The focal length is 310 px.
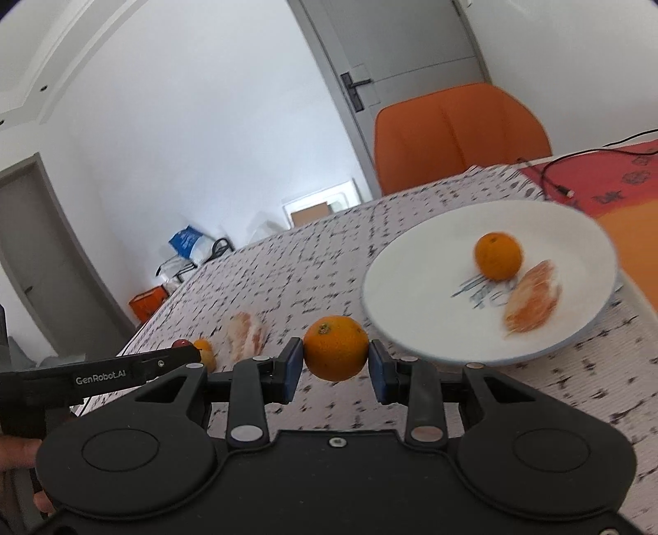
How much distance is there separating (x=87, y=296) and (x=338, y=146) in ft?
8.131

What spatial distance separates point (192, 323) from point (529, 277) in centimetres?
41.9

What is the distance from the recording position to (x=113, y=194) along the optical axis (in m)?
1.941

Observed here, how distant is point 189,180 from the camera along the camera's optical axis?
1856 millimetres

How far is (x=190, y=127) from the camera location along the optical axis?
1.663 m

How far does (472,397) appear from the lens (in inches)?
2.88

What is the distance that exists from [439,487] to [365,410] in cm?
16.0

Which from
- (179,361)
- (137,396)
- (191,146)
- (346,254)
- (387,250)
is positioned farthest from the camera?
(191,146)

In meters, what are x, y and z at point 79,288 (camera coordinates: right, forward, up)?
(-2.309, 2.006, -0.141)

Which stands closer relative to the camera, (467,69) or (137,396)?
(137,396)

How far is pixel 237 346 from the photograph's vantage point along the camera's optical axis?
0.295 meters

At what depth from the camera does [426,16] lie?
1185mm

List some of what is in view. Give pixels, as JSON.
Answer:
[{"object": "plate", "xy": [415, 329]}]

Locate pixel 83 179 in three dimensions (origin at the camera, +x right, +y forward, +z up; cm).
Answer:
(-220.6, 187.4, 80.5)

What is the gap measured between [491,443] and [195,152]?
2.121m

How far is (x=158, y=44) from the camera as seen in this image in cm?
135.0

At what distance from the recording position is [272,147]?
170.1 cm

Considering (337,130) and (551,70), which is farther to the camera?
(337,130)
